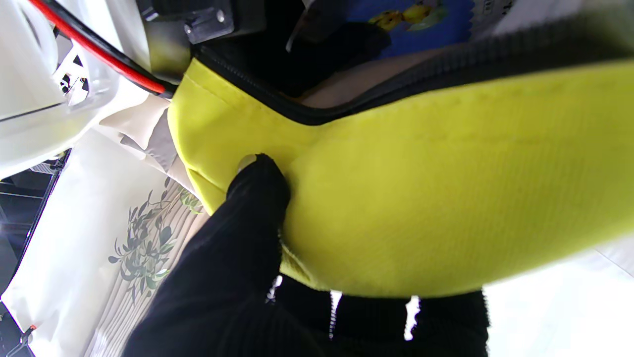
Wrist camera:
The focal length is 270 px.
Give the depth of pixel (129, 312) relative to the camera. Answer: 28.9 inches
Distance of pixel (587, 306) from the lens? Answer: 16.6 inches
Depth estimate for pixel (518, 319), please. Answer: 17.4 inches
